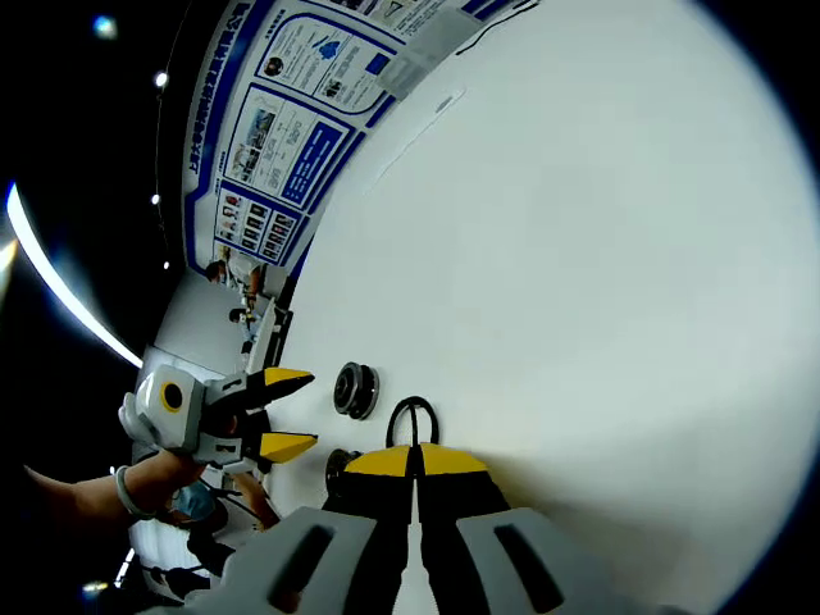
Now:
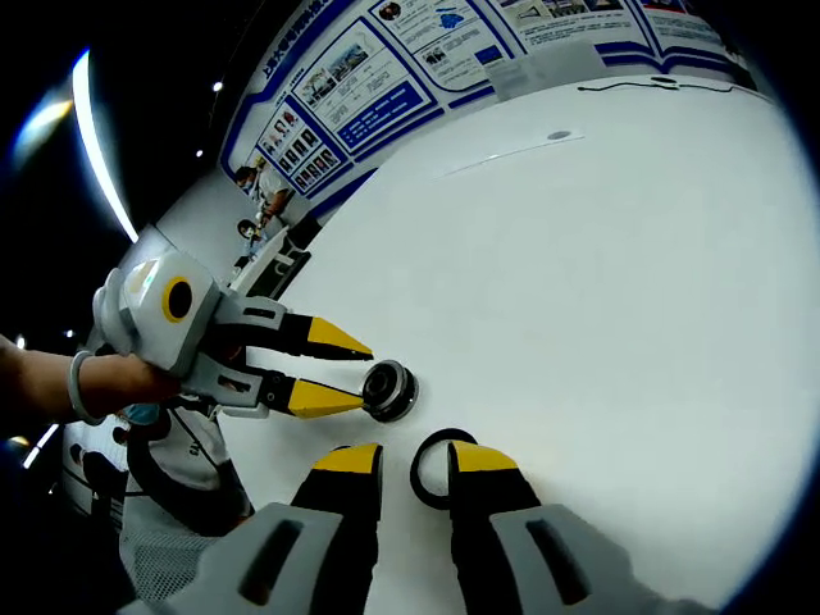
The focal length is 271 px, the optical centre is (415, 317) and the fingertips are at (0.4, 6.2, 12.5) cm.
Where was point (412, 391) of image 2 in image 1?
[371, 380]
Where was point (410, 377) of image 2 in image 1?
[366, 369]
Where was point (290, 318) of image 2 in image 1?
[251, 377]
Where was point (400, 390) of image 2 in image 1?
[357, 384]
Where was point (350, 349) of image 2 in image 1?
[295, 377]
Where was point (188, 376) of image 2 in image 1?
[196, 449]
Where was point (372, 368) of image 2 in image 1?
[338, 376]
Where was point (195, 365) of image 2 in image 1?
[199, 442]
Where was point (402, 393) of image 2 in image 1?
[361, 386]
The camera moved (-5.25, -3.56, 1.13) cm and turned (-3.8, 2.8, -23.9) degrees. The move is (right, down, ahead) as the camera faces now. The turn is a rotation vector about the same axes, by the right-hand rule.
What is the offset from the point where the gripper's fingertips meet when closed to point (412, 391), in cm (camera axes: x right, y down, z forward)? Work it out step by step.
Match in image 1: (371, 380)
Lens distortion: small
Corrected for the turn = (371, 380) rotated by (3.8, -2.8, 23.9) degrees = (340, 337)
Disparity in x = 340 - 412 = -72 px
Pixels from centre = 340 - 415 = -75 px
Depth = (focal length · move right - pixels from centre · move ahead) / disparity = (271 · (-5.25) - (-75) · 1.13) / (-72) = (-1422.75 - (-84.75)) / (-72) = -1338 / (-72) = 18.6 cm
Right of the camera = (x - centre x) · depth / focal length = (412 - 415) · 18.6 / 271 = -0.2 cm
Down from the camera = (y - centre y) · depth / focal length = (391 - 317) · 18.6 / 271 = 5.1 cm
Offset = (right, down, depth) - fingertips = (-0.2, 5.1, 18.6) - (0.4, 6.2, 12.5) = (-0.6, -1.1, 6.1) cm
If I closed now, would that point be between the fingertips? no
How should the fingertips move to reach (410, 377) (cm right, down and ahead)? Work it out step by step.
Match in image 1: (366, 369)
Lens distortion: small
Corrected for the turn = (366, 369) rotated by (3.8, -2.8, 23.9) degrees = (340, 325)
Disparity in x = 340 - 410 = -70 px
Pixels from centre = 340 - 415 = -75 px
Depth = (focal length · move right - pixels from centre · move ahead) / disparity = (271 · (-5.25) - (-75) · 1.13) / (-70) = (-1422.75 - (-84.75)) / (-70) = -1338 / (-70) = 19.1 cm
Right of the camera = (x - centre x) · depth / focal length = (410 - 415) · 19.1 / 271 = -0.4 cm
Down from the camera = (y - centre y) · depth / focal length = (377 - 317) · 19.1 / 271 = 4.2 cm
Offset = (right, down, depth) - fingertips = (-0.4, 4.2, 19.1) - (0.4, 6.2, 12.5) = (-0.8, -2.0, 6.6) cm
If I closed now, would that point be between the fingertips? no
